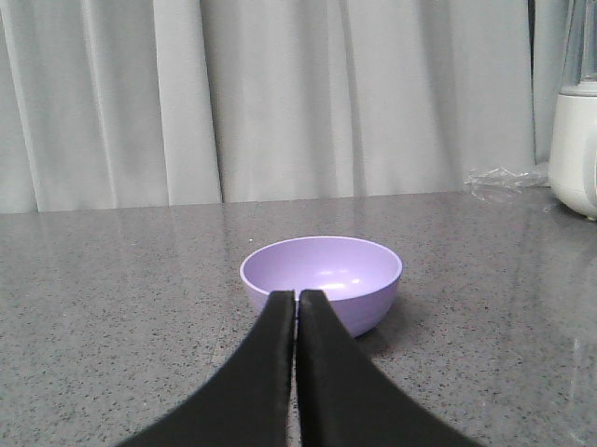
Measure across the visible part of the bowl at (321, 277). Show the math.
Physical size ≈ 13.2 cm
Opposite edges: (247, 257), (394, 297)
Apparent size = √((394 − 247)² + (297 − 257)²) = 152 px
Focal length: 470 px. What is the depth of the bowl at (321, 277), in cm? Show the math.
Distance from the camera = focal length × physical size / apparent size = 470 × 13.2 / 152 = 40.8 cm
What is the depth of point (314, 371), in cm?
8.3
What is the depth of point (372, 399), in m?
0.072
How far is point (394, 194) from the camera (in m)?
0.832
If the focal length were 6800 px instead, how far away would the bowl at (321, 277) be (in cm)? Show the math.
Distance from the camera = focal length × physical size / apparent size = 6800 × 13.2 / 152 = 590.5 cm
